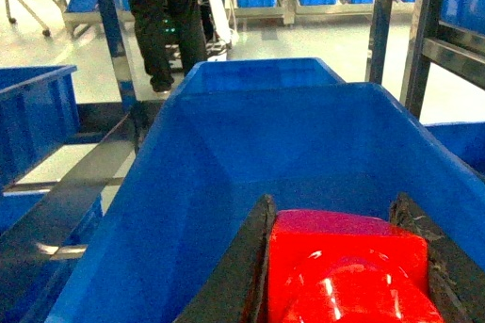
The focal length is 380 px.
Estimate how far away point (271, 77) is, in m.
1.061
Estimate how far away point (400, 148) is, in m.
0.501
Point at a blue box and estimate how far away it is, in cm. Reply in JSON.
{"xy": [33, 104], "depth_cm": 76.7}
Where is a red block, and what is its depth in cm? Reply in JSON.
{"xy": [349, 274], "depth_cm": 6.7}
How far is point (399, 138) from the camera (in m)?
0.501
